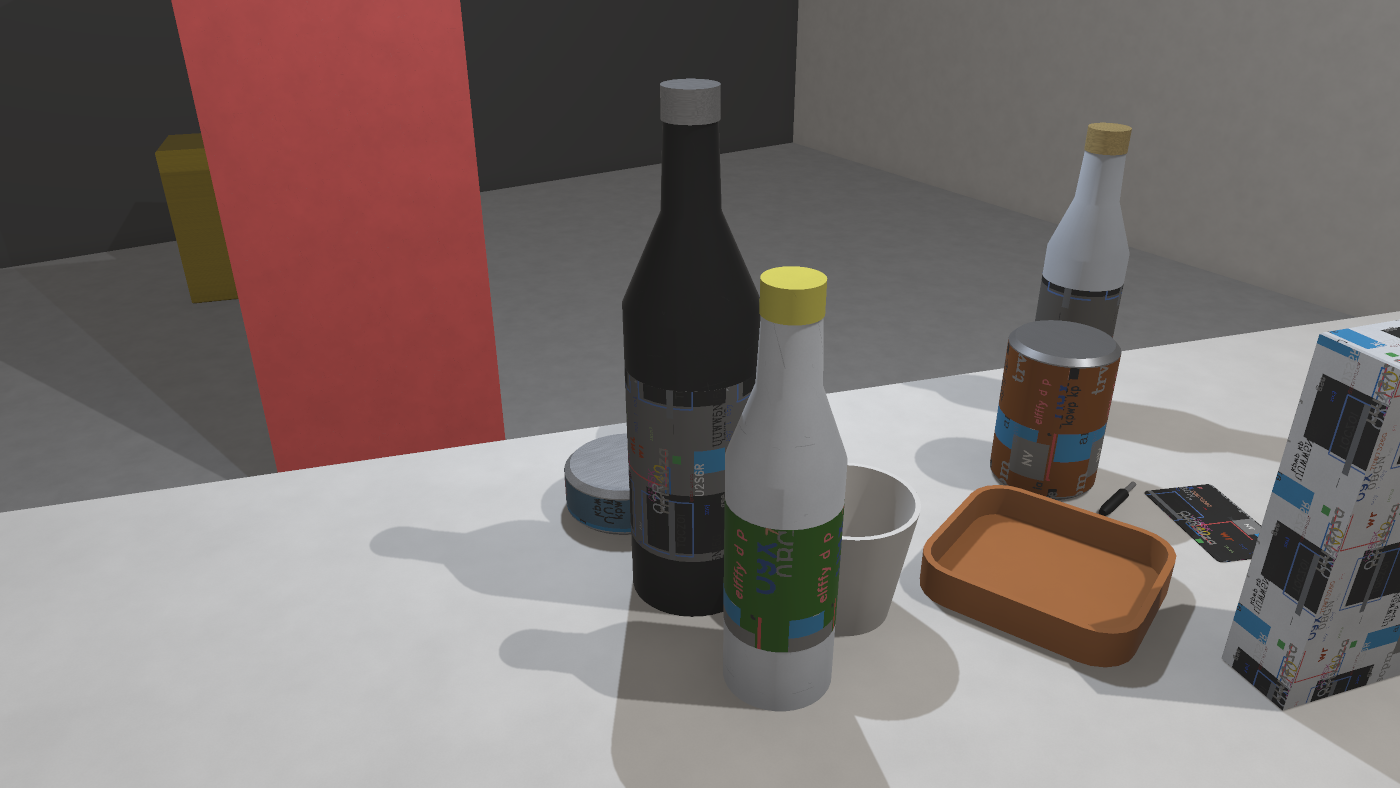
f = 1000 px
Report the longest visible dimension of the can @ <1054, 407>. Use centimeters. Roughly is fine. Use a full sentence.
Answer:
A ruler laid along the can @ <1054, 407> would read about 12 cm.
how far away is the plug from the camera in this shot
Use centimeters. Roughly is fine. Use a full sentence.
Answer:
Relative to the camera, the plug sits at a depth of 69 cm.
How wide is the can @ <1054, 407>, for grasping purposes in centimeters? Roughly is fine. Use a full sentence.
Answer:
Edge to edge, the can @ <1054, 407> spans 7 cm.
whats closer to the camera the card or the bottle @ <686, 364>
Use a full sentence.
Answer:
Comparing how far the card and the bottle @ <686, 364> are from the camera, the nearer is the bottle.
